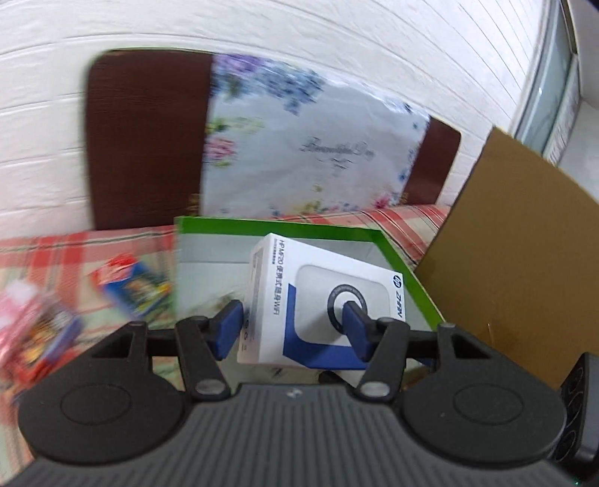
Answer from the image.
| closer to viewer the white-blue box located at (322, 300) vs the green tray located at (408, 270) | the white-blue box |
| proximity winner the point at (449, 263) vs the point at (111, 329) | the point at (111, 329) |
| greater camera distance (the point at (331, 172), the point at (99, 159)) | the point at (331, 172) |
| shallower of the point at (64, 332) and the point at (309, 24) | the point at (64, 332) |
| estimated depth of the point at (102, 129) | 0.272 m |
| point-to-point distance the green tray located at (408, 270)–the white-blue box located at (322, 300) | 0.231 m |
